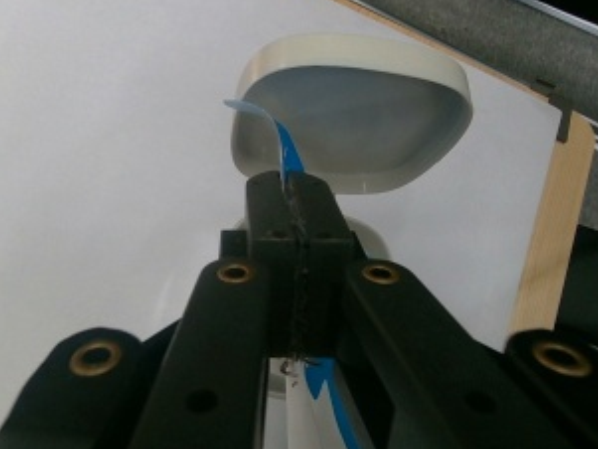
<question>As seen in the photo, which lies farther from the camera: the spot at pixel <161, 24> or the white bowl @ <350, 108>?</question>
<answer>The spot at pixel <161, 24> is farther.</answer>
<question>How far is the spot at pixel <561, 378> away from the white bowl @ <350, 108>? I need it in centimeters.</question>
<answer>Around 10.0cm.</answer>
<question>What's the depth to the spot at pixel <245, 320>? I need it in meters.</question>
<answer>I'd estimate 0.067m.</answer>
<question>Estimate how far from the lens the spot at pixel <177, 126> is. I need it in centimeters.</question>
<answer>29.2cm.</answer>
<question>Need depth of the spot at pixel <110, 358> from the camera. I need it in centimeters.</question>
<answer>That's 6.0cm.</answer>
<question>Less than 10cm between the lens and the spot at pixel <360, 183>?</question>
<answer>no</answer>
